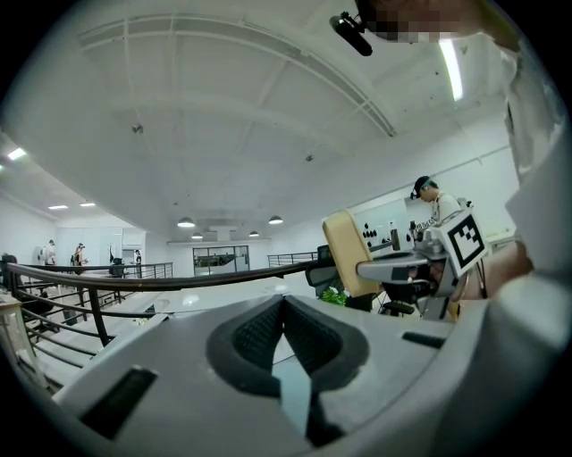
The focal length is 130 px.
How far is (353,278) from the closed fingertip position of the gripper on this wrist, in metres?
0.131

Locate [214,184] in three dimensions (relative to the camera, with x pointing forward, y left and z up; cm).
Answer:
(406.7, 237.6, 147.1)

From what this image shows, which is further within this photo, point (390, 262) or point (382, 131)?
point (382, 131)

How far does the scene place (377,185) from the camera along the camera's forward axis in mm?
3137

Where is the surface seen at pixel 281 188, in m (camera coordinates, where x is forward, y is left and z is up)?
(5.015, 0.136, 1.515)

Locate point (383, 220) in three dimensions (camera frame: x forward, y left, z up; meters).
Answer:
(4.423, -3.699, 0.316)

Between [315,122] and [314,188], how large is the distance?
2.537 meters

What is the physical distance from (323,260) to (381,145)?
3.739 m

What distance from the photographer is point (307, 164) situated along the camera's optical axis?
385.8 centimetres

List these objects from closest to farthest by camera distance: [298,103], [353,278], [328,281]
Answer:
[353,278], [328,281], [298,103]

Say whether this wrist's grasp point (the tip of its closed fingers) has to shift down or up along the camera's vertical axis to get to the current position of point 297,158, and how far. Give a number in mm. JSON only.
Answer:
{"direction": "up", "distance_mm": 2040}

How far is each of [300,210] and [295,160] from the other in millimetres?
2348

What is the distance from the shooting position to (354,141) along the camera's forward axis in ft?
9.881

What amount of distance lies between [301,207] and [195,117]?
4572 millimetres

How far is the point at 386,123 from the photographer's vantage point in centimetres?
207.5

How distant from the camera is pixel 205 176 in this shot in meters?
3.598

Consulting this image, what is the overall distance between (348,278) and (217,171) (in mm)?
4328

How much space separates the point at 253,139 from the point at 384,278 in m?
3.491

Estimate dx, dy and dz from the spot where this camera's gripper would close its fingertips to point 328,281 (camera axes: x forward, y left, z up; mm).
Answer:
(869, -324, -361)

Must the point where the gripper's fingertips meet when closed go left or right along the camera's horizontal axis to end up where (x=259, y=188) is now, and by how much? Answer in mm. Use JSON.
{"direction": "left", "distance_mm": 957}

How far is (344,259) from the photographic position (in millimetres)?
209

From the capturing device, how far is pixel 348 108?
6.833 ft

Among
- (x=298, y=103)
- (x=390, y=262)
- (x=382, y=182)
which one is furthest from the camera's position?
(x=382, y=182)

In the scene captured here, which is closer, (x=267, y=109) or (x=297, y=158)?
(x=267, y=109)

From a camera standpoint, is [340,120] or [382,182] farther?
[382,182]

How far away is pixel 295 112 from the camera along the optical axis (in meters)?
2.203

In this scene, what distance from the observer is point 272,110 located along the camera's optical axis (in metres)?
2.087
